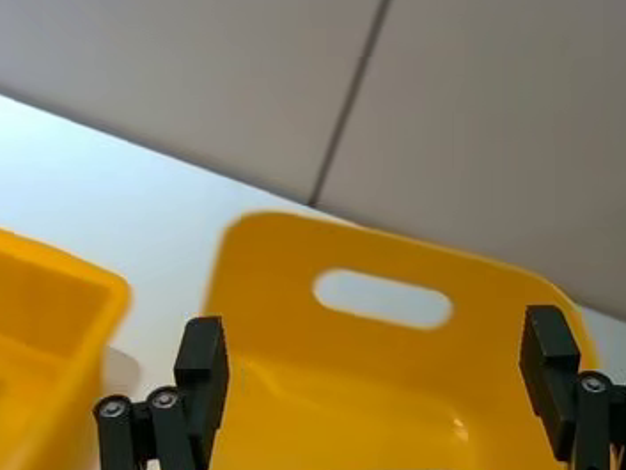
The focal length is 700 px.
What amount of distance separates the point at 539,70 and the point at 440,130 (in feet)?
0.26

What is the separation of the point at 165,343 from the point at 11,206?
5.30 inches

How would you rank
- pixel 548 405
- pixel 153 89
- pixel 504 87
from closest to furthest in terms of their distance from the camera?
pixel 548 405 < pixel 504 87 < pixel 153 89

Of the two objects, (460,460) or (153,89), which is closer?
(460,460)

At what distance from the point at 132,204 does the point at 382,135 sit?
18.0cm

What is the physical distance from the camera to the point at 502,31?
428 mm

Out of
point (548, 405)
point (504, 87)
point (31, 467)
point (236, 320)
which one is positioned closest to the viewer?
point (548, 405)

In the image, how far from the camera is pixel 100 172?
0.50 m

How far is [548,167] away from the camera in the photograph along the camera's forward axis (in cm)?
48.0

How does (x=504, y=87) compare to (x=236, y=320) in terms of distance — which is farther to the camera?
(x=504, y=87)

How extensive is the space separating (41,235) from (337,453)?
8.84 inches

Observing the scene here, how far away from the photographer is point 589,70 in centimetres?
42.7

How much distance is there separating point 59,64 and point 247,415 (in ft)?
0.97

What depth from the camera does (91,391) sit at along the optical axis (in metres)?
0.36

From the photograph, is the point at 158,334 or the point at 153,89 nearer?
the point at 158,334

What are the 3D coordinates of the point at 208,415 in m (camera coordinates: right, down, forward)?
(-0.023, 0.041, 0.158)

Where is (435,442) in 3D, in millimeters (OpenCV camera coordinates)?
(76, 128, 423)

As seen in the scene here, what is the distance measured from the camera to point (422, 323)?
1.620ft

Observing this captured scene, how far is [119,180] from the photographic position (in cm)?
49.8

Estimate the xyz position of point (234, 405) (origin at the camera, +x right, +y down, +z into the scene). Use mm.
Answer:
(-44, 97, 397)

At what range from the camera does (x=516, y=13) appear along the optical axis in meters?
0.42

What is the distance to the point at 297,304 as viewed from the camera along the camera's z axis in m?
0.39

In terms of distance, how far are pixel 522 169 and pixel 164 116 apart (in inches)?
10.44
